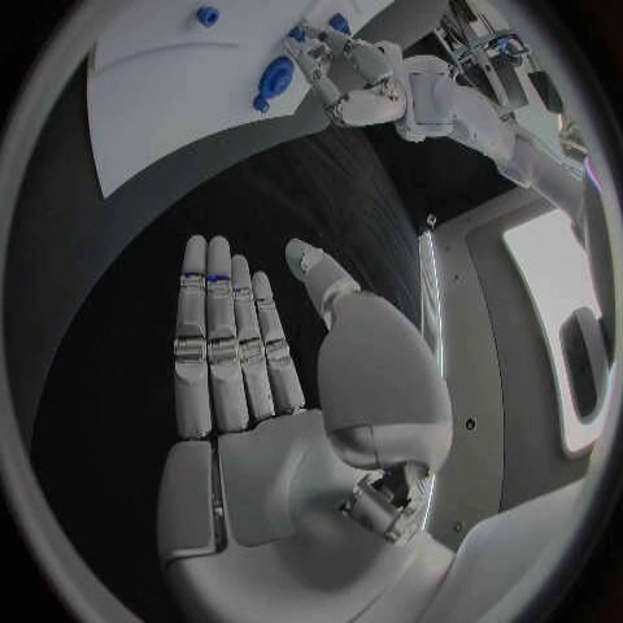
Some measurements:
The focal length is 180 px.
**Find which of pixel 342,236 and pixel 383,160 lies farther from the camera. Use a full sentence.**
Of pixel 342,236 and pixel 383,160, the one sitting further away is pixel 383,160.

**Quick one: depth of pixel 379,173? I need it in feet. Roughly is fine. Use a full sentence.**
The distance between the lens and pixel 379,173 is 6 ft.

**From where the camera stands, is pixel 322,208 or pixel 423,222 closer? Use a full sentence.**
Out of pixel 322,208 and pixel 423,222, closest to the camera is pixel 322,208.

